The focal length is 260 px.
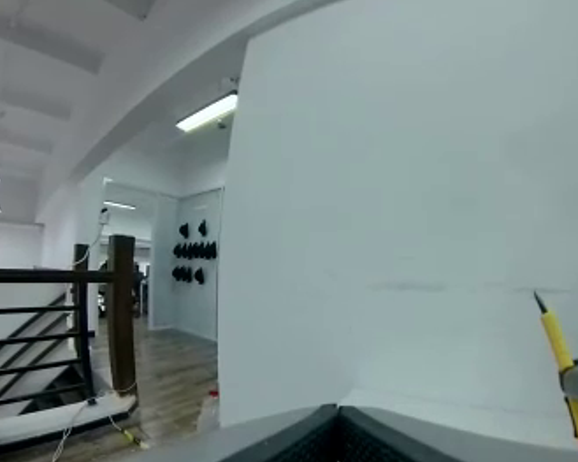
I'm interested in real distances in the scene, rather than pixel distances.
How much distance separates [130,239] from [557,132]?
91.48 inches

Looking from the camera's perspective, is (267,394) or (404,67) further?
(267,394)

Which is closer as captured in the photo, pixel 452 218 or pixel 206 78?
pixel 452 218

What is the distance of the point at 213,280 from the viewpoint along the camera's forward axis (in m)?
4.137

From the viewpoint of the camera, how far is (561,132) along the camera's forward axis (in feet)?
1.417

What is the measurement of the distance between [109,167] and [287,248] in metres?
4.450

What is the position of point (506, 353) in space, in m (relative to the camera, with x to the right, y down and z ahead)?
(0.485, 0.267, 0.429)

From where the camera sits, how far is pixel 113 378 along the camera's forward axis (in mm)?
1720

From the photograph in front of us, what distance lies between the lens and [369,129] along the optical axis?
734 mm

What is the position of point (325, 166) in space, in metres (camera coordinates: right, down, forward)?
(0.107, -0.198, 0.797)

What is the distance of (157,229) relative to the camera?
15.617 ft

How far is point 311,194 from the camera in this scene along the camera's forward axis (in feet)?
2.656

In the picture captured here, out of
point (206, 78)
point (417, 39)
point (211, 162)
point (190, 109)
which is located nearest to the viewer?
point (417, 39)

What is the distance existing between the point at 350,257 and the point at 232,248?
459mm

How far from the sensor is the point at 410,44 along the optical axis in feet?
2.314

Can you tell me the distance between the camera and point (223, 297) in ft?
3.166

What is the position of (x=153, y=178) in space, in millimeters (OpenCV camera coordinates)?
(-2357, -951, 4551)

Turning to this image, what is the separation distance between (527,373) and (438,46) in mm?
924

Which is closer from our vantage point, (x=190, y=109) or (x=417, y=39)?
(x=417, y=39)

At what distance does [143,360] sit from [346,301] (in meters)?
3.216

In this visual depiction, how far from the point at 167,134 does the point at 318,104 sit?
4.436 meters

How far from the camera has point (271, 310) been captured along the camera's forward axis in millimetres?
828

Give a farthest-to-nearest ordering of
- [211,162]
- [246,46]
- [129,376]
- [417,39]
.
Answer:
1. [211,162]
2. [129,376]
3. [246,46]
4. [417,39]
